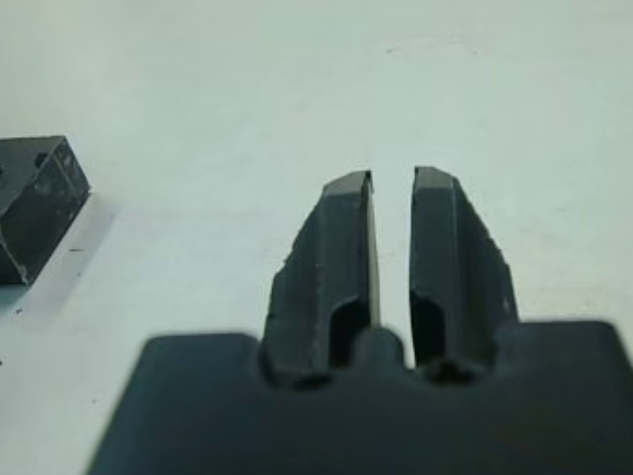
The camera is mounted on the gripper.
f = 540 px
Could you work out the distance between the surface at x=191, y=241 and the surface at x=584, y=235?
5.4 in
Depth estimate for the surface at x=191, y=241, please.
8.1 in
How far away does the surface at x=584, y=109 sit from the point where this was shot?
8.9 in
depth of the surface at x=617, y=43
10.5 in
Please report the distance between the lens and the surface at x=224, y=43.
13.5 in
